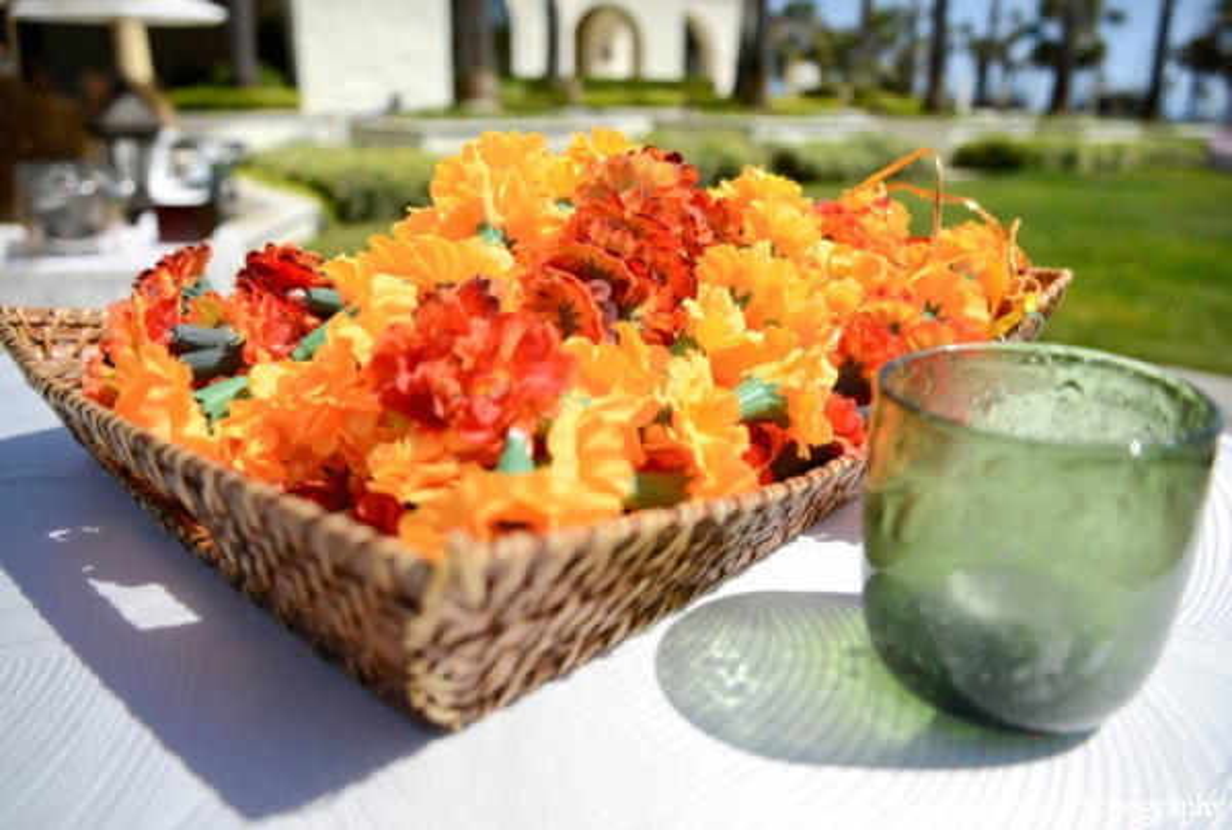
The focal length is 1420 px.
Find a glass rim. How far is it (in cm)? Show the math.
Pixel: (1072, 354)
Edge pixels: (879, 374), (1220, 411)
Size in the image = sqrt((1220 - 879)^2 + (411 - 374)^2) = 343 px
True size ≈ 9.1 cm
Distance = focal length * true size / size in the image = 1420 * 9.1 / 343 = 37.7 cm
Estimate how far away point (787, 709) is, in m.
0.387
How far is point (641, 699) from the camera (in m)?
0.390
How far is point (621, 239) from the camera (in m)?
0.445
